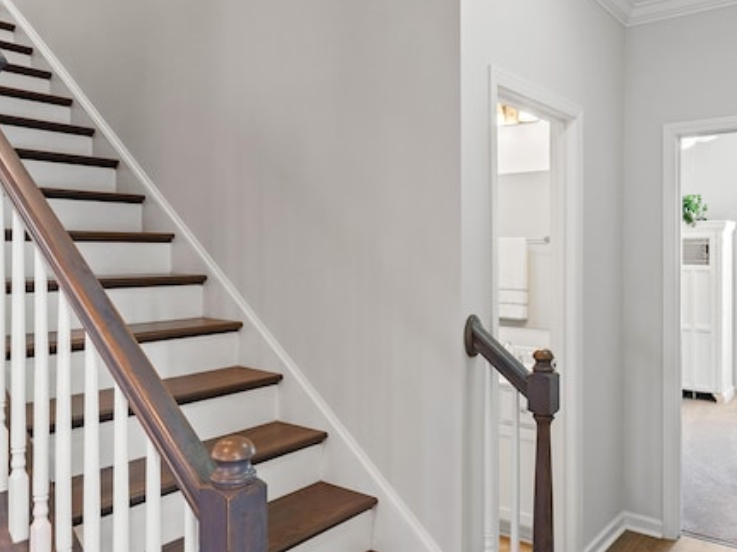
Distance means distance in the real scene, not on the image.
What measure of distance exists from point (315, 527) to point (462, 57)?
1.65 m

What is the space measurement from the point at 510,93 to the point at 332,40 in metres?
0.72

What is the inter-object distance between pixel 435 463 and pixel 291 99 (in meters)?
1.54

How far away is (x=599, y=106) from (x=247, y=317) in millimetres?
1977

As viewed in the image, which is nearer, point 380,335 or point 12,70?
point 380,335

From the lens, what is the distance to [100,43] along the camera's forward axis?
3.59 metres

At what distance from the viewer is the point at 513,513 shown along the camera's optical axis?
2131 millimetres

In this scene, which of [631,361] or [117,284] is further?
[631,361]

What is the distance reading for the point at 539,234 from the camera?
3.84m

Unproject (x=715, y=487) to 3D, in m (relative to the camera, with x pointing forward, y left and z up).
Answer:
(3.93, -2.21, -1.35)

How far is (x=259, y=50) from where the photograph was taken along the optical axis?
2.78m

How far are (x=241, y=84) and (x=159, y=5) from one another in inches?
31.0

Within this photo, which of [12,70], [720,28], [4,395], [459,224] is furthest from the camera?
[12,70]

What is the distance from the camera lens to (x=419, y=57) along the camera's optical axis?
7.35ft

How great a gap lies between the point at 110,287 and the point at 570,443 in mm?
2081

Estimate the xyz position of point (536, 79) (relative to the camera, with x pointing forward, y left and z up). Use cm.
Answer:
(260, -70, 82)

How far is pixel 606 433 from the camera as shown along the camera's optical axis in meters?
3.21

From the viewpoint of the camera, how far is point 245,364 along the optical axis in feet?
9.24

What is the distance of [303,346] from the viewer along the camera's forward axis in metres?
2.66

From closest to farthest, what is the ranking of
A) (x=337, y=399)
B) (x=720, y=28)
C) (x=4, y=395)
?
(x=4, y=395) → (x=337, y=399) → (x=720, y=28)

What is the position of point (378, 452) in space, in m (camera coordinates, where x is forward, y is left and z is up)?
(2.44, -0.04, -0.66)

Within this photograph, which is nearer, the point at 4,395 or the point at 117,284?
the point at 4,395

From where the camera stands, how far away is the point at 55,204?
2.96 metres
